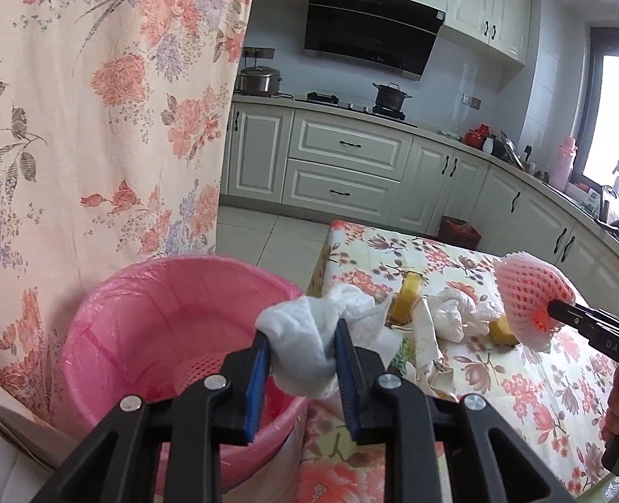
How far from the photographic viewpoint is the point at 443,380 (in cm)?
23.9

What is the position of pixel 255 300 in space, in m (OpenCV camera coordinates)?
(-0.063, 0.058, 0.327)

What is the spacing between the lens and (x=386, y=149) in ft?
5.332

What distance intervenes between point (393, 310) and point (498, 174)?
164.4 centimetres

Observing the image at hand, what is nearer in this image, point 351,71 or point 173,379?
point 173,379

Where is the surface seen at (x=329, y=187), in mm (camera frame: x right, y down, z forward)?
(131, -408, 1794)

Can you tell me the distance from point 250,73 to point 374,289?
171.5 cm

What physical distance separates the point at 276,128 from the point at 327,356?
172.8 centimetres

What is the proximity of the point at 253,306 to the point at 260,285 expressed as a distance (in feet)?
0.123

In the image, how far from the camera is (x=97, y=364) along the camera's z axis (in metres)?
0.213

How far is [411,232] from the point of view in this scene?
6.195 ft

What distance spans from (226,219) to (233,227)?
0.373ft

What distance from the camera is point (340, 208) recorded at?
1.859 m

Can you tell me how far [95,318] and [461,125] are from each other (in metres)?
2.488

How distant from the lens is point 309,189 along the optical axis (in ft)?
5.957

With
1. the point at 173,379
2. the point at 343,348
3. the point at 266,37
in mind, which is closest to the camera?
the point at 343,348

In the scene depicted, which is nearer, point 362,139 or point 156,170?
point 156,170

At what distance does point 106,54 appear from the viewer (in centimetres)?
19.5

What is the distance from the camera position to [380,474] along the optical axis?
0.659ft

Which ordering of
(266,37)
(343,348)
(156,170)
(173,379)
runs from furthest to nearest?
(266,37) → (156,170) → (173,379) → (343,348)

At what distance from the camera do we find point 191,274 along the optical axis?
317mm

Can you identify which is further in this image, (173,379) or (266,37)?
(266,37)

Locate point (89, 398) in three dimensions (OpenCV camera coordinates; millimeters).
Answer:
(-183, 121, 160)
